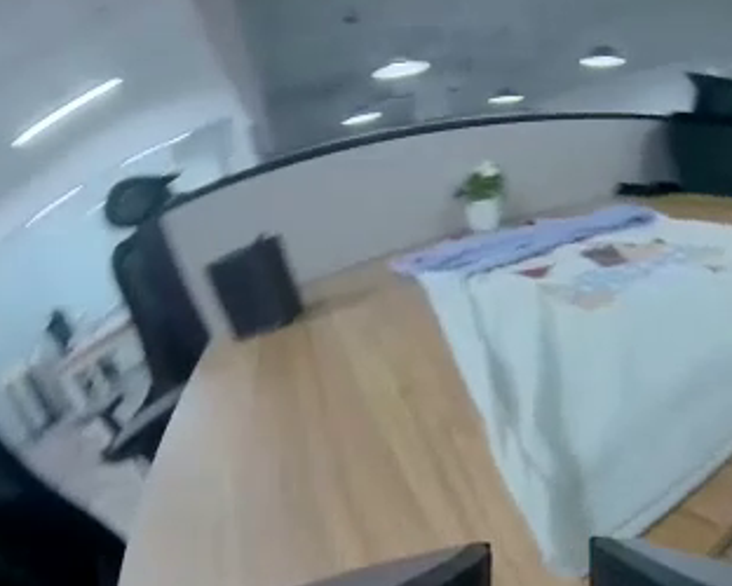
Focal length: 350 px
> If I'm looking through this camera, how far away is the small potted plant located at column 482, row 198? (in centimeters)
74.5
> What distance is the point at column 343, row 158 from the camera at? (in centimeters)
77.6
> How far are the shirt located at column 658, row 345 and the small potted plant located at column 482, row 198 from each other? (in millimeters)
610
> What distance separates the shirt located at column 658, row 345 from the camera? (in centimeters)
18.5
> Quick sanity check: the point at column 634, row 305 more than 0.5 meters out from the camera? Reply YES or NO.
NO
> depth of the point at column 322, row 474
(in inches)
8.6
